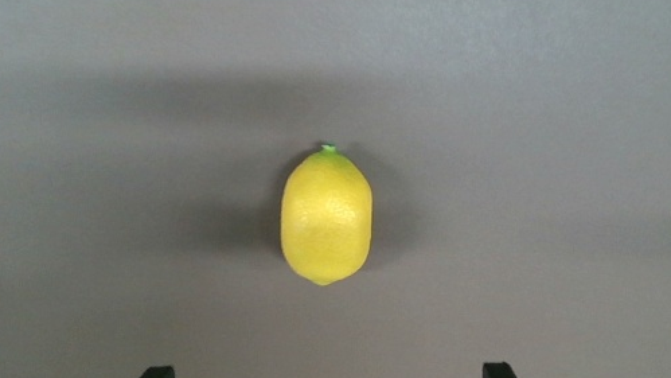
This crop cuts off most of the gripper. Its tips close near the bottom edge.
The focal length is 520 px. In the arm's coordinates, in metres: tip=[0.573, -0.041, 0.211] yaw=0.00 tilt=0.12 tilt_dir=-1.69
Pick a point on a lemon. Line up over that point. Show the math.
Lemon: at (327, 218)
Going straight down, the gripper lands at: (348, 215)
Gap right in the image ≈ -0.012 m
Gap up in the image ≈ -0.001 m
Image right, in the arm's axes = (cos(yaw), sin(yaw)) = (cos(0.00), sin(0.00)) = (1.000, 0.000)
Image up, in the arm's axes = (-sin(yaw), cos(yaw)) = (0.000, 1.000)
Move = gap right × image right + gap up × image up = -0.012 × (1.000, 0.000) + (-0.001) × (0.000, 1.000) = (-0.012, -0.001) m
New position = tip + move = (0.573, -0.041) + (-0.012, -0.001) = (0.561, -0.042) m
Length of the move = √((-0.012)² + (-0.001)²) = 0.012 m
Lined up to begin with (within 0.02 m)? 0.012 < 0.02, so yes
